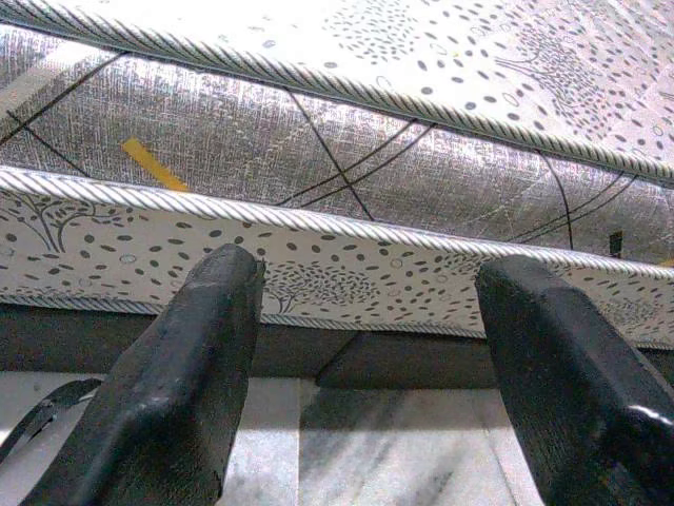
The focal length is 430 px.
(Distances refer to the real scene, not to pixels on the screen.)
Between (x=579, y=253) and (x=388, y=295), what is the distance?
0.436 feet

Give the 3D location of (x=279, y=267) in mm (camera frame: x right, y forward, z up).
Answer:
(-36, 269, -11)

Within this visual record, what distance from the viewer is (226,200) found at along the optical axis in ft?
0.709

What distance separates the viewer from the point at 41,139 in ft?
0.605

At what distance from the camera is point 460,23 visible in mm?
279

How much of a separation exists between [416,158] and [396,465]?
47.3 centimetres

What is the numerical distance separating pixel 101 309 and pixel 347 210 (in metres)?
0.199

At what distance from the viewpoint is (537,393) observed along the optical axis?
0.237 feet

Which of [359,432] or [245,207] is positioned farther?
[359,432]

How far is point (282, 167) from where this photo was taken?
21.0 cm

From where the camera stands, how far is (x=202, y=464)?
0.063m

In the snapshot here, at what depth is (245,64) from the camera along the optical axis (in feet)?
0.617

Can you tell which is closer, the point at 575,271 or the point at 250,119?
the point at 250,119

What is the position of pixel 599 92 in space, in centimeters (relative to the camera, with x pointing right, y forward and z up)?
(17.8, 29.0, 10.7)

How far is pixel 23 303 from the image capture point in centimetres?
29.6

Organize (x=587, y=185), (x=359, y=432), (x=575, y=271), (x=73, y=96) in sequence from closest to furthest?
(x=73, y=96) → (x=587, y=185) → (x=575, y=271) → (x=359, y=432)

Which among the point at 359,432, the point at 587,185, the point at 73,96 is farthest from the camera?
the point at 359,432

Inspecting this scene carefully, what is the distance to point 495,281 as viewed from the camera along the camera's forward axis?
0.093 meters

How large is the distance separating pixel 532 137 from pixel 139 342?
231 millimetres

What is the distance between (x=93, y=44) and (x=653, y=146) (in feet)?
1.040

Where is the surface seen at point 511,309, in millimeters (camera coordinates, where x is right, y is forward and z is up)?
(34, 84, -12)

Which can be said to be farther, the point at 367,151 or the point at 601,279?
the point at 601,279

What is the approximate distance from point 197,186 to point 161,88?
4.8 cm
